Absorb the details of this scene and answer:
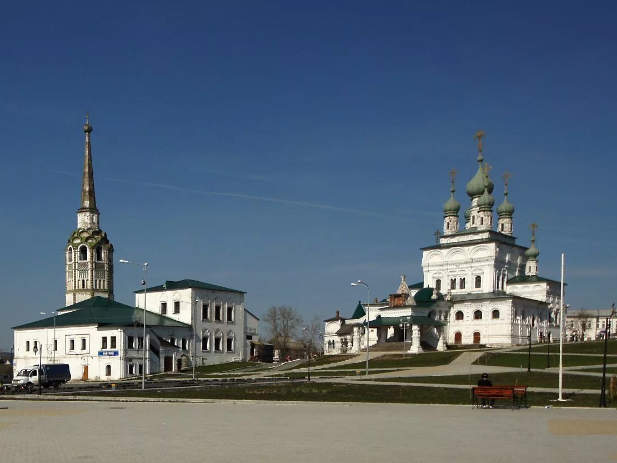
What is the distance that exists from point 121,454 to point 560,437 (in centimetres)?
983

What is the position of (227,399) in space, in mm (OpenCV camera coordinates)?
(-3481, 7236, 33448)

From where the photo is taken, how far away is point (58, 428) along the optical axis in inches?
851

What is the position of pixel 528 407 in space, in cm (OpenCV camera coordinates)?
(782, 622, 2728)

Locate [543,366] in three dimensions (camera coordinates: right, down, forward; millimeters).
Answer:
(16945, 9696, 55468)

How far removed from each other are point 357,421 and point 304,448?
6634 mm

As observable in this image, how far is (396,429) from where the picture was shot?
20.2 m

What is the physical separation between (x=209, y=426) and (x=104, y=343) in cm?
5750

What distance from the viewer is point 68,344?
79.2 m

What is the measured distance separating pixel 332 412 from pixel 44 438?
10432 mm

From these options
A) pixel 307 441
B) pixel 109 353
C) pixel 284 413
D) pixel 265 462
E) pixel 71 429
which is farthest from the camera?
pixel 109 353

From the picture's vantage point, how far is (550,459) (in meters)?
14.5

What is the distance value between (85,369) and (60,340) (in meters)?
5.31

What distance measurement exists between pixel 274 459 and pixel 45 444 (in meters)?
6.00

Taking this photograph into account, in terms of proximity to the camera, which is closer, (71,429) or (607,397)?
(71,429)

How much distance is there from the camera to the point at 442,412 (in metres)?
25.4

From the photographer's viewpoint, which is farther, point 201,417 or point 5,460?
point 201,417

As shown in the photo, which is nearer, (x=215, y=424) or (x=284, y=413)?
(x=215, y=424)

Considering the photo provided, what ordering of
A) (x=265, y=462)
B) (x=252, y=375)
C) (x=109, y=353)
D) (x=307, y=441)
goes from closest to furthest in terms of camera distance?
(x=265, y=462)
(x=307, y=441)
(x=252, y=375)
(x=109, y=353)

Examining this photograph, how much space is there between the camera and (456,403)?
1160 inches

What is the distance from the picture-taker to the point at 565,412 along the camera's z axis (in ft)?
82.3

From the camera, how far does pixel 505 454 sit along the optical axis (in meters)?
15.2

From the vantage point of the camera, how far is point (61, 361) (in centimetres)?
7948
